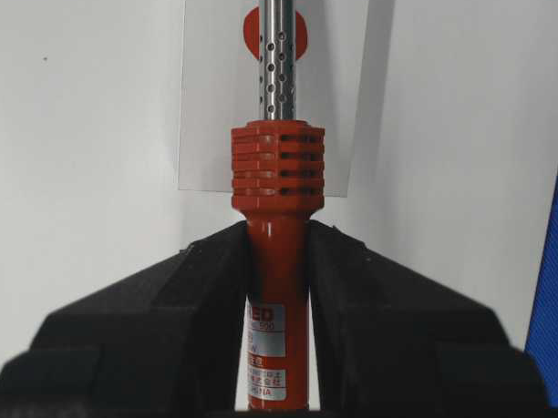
* **distance to the point at (542, 42) minus distance to the soldering iron at (277, 168) (mm):** 68
* **camera range gap the point at (472, 5) over the point at (423, 408) (mm):** 138
* **depth at the point at (533, 274) (mm):** 235
* **lens-to-point at (62, 63) distance (mm):** 189
* **measured depth of the point at (272, 343) (mm):** 150
